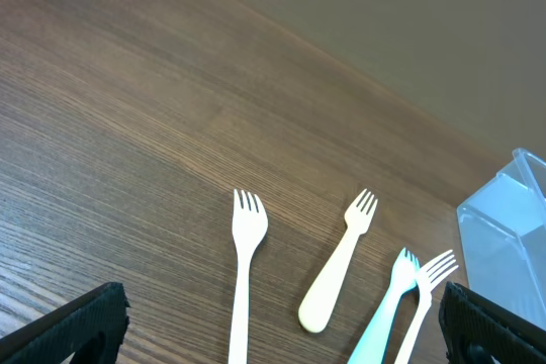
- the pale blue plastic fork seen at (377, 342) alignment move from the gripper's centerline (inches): right by 3, down by 5
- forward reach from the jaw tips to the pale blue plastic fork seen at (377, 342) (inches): 4
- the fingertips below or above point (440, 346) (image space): above
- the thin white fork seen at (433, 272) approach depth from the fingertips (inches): 6
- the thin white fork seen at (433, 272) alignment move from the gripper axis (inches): right by 5, down by 5
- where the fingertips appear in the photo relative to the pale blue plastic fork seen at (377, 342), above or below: above
